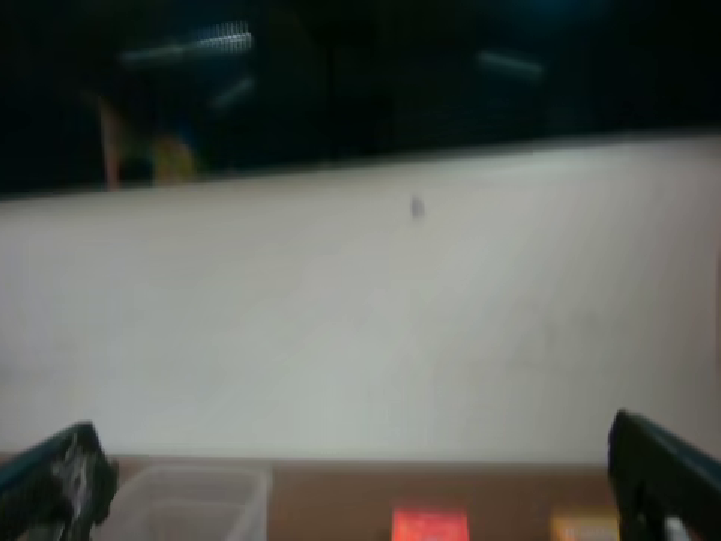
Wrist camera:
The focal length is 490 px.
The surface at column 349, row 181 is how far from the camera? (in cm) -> The surface at column 349, row 181 sits about 55.4 centimeters away.
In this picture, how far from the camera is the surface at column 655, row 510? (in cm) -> That's 8.1 centimeters.
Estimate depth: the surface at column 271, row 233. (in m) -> 0.569 meters from the camera.
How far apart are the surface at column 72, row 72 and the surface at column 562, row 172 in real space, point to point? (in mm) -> About 650 millimeters.
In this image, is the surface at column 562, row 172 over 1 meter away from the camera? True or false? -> False.
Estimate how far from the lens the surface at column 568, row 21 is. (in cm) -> It's about 58.8 centimeters away.
